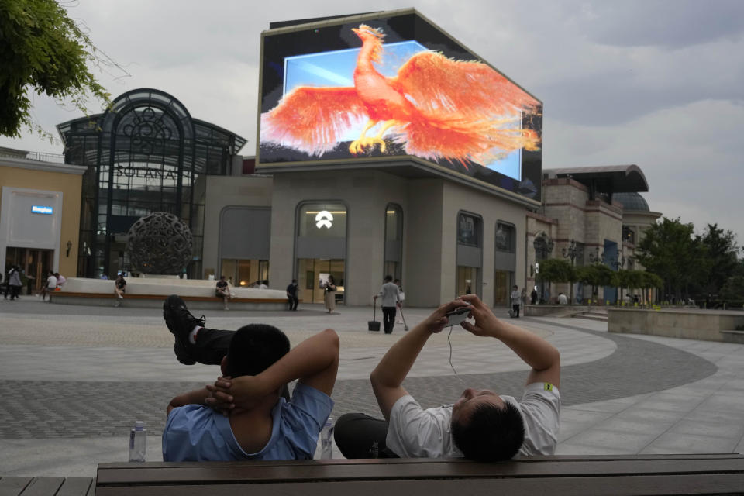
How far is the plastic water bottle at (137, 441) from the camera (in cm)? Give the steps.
Edge pixels: (138, 420), (137, 462)
Real size ≈ 15.7 cm
Size in pixels = sqrt((138 - 137)^2 + (462 - 420)^2) = 42 px
Focal length ≈ 690 px
Distance from the camera = focal length * real size / size in pixels = 690 * 15.7 / 42 = 257.9 cm
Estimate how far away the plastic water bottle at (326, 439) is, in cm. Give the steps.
Edge pixels: (329, 418), (327, 460)
Real size ≈ 18.3 cm
Size in pixels = sqrt((329 - 327)^2 + (460 - 418)^2) = 42 px
Distance from the camera = focal length * real size / size in pixels = 690 * 18.3 / 42 = 300.6 cm
